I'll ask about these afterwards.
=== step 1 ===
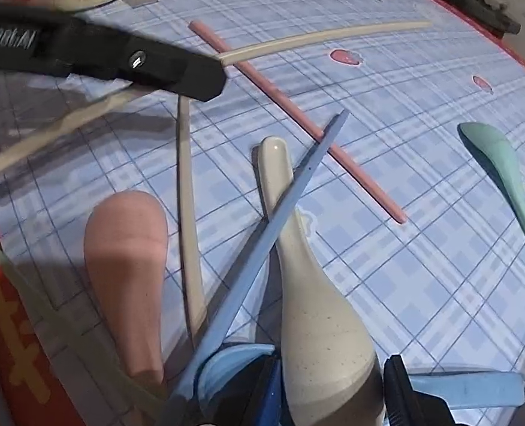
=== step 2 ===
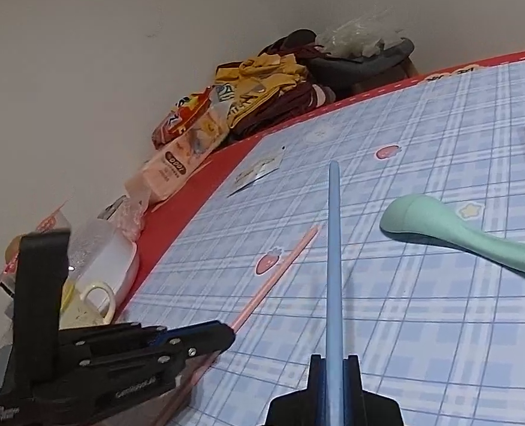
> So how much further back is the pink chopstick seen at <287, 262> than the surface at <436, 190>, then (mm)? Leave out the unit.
47
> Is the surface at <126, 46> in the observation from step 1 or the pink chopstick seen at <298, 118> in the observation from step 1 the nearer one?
surface at <126, 46> in the observation from step 1
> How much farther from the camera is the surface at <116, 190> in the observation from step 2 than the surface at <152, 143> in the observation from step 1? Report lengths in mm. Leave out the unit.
640
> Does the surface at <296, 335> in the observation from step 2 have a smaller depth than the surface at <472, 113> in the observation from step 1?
yes
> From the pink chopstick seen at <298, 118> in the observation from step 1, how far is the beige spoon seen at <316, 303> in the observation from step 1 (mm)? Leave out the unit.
132
